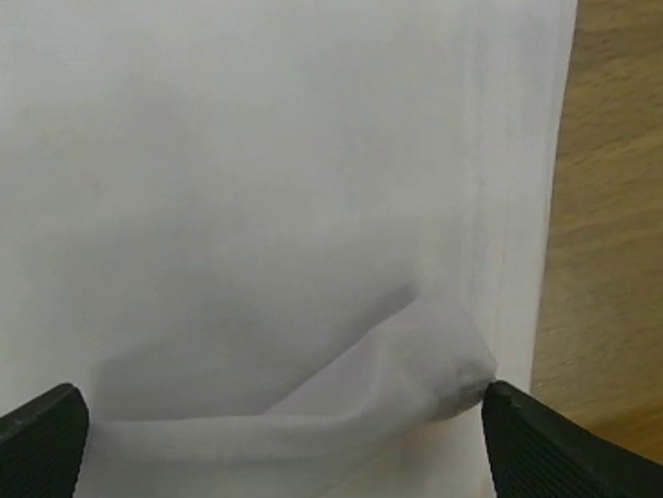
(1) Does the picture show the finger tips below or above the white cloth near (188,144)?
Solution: below
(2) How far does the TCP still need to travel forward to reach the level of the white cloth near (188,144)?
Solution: 0.041 metres
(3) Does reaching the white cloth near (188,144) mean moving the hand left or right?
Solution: left
